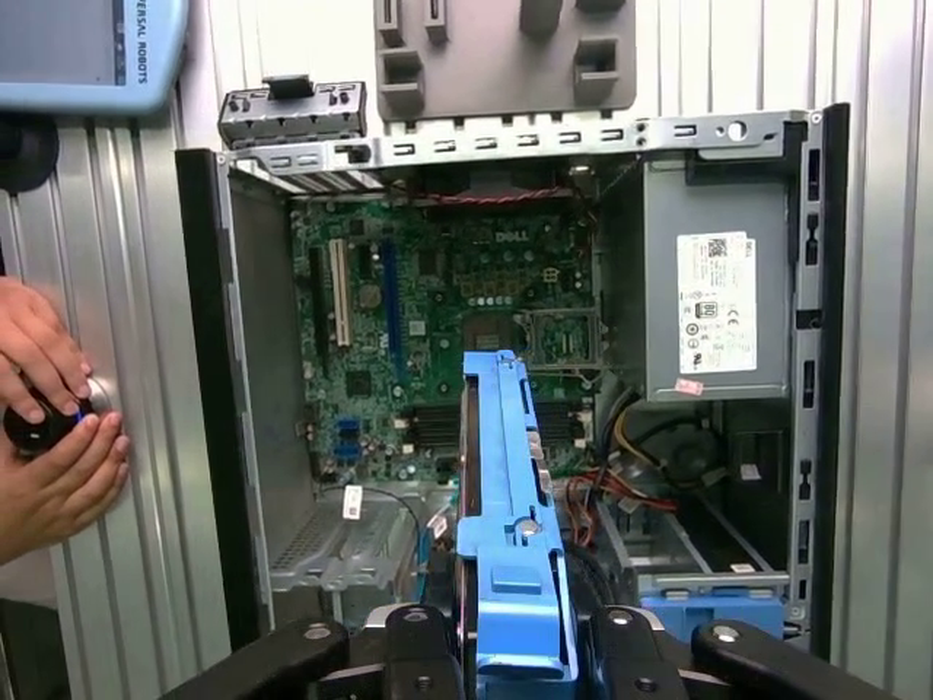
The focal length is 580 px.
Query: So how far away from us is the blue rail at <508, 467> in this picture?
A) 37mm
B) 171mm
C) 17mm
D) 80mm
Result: B)
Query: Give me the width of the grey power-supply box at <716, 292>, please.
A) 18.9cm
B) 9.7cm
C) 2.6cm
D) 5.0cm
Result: B)
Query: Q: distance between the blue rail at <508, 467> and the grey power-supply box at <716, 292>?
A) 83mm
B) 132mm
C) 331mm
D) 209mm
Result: D)
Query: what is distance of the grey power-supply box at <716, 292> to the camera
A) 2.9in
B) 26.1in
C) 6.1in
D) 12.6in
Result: D)
